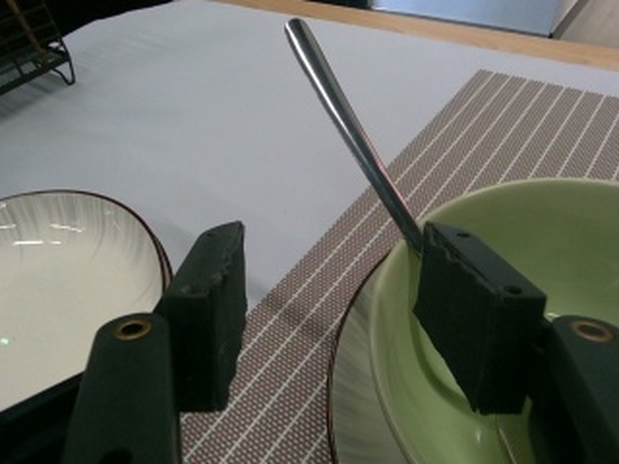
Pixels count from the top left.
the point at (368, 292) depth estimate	0.173 m.
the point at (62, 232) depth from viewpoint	0.229 m.
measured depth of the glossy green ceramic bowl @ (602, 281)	0.153 m.
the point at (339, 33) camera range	0.413 m.
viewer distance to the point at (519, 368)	0.069 m.
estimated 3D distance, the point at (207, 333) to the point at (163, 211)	0.208 m.
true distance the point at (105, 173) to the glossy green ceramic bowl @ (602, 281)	0.301 m.
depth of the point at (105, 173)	0.302 m.
